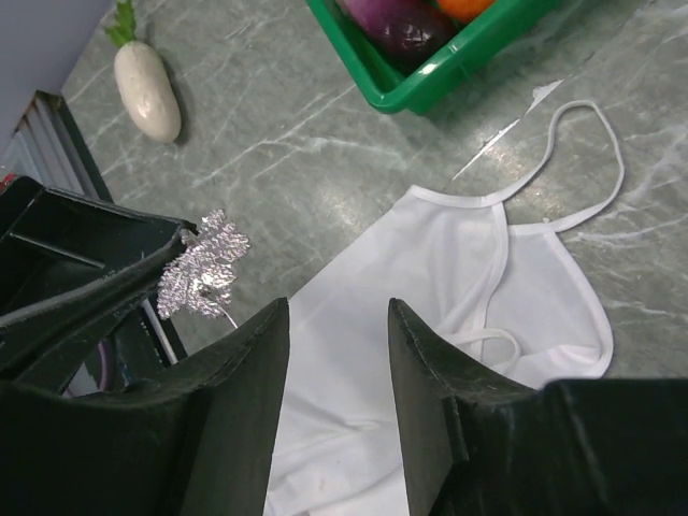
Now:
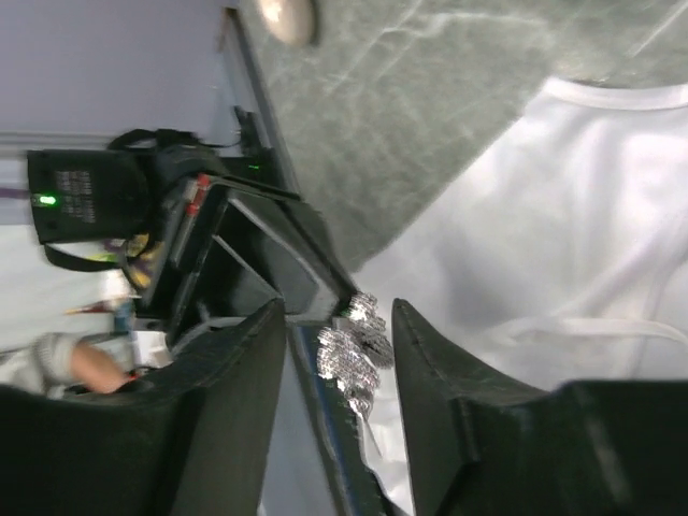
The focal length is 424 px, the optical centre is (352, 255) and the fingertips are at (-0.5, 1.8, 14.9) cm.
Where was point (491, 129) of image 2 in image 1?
[366, 217]
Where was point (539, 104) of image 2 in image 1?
[406, 201]
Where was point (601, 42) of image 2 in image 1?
[435, 170]
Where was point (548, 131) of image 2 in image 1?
[414, 218]
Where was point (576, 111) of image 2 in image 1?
[430, 206]
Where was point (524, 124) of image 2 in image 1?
[393, 213]
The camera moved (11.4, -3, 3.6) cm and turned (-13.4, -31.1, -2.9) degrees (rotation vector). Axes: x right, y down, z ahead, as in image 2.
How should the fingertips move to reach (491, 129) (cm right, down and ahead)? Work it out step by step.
In image 1: (366, 217)
Lens distortion: small
Corrected for the turn = (366, 217) rotated by (13.4, 31.1, 2.9) degrees = (643, 100)
Disparity in x = 643 - 491 = 152 px
Pixels from centre = 643 - 352 = 291 px
Depth = (focal length * move right - pixels from centre * move ahead) / disparity = (424 * 11.4 - 291 * 3.6) / 152 = (4833.6 - 1047.6) / 152 = 3786 / 152 = 24.9 cm
Right of the camera: about 8.3 cm
Down from the camera: about -7.5 cm
Offset = (right, down, depth) - fingertips = (8.3, -7.5, 24.9) - (-0.5, 1.8, 14.9) = (8.8, -9.3, 10.0) cm
Between the fingers? no
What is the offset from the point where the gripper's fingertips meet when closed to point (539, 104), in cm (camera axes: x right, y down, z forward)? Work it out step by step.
In image 1: (406, 201)
Lens distortion: small
Corrected for the turn = (406, 201) rotated by (13.4, 31.1, 2.9) degrees = (712, 72)
Disparity in x = 712 - 539 = 173 px
Pixels from centre = 712 - 352 = 360 px
Depth = (focal length * move right - pixels from centre * move ahead) / disparity = (424 * 11.4 - 360 * 3.6) / 173 = (4833.6 - 1296) / 173 = 3537.6 / 173 = 20.4 cm
Right of the camera = (x - centre x) * depth / focal length = (539 - 352) * 20.4 / 424 = 9.0 cm
Down from the camera = (y - centre y) * depth / focal length = (104 - 255) * 20.4 / 424 = -7.3 cm
Offset = (right, down, depth) - fingertips = (9.0, -7.3, 20.4) - (-0.5, 1.8, 14.9) = (9.5, -9.1, 5.5) cm
Between the fingers? no
